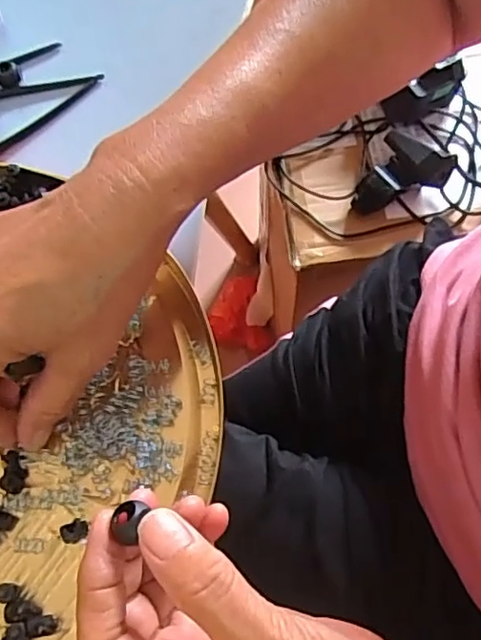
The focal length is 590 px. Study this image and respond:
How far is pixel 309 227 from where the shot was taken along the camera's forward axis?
620mm

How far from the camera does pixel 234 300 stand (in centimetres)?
100.4

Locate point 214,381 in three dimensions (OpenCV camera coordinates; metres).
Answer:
(-0.014, 0.033, 0.306)

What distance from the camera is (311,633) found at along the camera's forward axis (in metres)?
0.193

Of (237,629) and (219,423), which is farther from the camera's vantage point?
(219,423)

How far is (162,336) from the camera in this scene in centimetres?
34.6

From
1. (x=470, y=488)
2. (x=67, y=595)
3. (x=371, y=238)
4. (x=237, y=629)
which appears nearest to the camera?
(x=237, y=629)

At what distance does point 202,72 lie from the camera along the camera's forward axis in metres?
0.272

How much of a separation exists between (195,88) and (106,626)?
219mm

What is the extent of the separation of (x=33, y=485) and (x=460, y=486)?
229mm

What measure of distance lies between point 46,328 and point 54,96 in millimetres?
205

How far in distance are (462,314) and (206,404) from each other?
16.4cm

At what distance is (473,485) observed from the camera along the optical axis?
317mm

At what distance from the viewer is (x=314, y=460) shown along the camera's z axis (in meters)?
0.417

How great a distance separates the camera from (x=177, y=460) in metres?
0.289

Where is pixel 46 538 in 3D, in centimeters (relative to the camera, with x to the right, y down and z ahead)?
(-9.3, 10.5, 27.5)

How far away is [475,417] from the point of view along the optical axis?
12.27 inches

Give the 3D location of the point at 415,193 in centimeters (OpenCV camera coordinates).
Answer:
(17.6, -12.6, 61.3)

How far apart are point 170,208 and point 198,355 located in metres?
0.093

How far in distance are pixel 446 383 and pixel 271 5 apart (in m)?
0.216

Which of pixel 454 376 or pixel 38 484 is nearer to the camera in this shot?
pixel 38 484

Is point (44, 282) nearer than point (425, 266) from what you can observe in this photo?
Yes

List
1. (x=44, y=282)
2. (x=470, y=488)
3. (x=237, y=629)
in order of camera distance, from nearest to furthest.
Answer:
(x=237, y=629)
(x=44, y=282)
(x=470, y=488)
